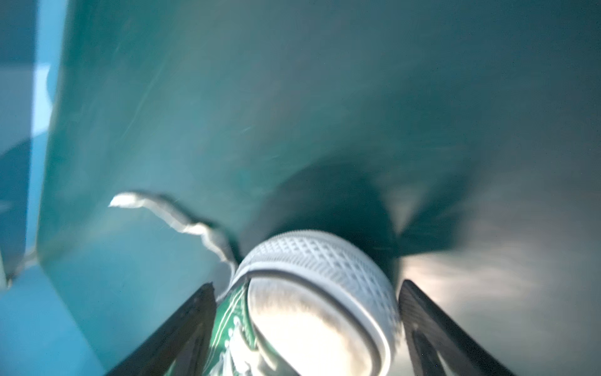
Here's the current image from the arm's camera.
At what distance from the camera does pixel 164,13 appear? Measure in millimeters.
It's 127 mm away.
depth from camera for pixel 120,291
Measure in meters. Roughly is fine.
0.33 m, roughly.
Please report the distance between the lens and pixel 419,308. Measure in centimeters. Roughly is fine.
8 cm.
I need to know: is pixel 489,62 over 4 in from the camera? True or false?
false
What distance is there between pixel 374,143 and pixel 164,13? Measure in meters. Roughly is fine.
The distance is about 0.14 m.
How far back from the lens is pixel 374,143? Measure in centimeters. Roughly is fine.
About 9 cm.
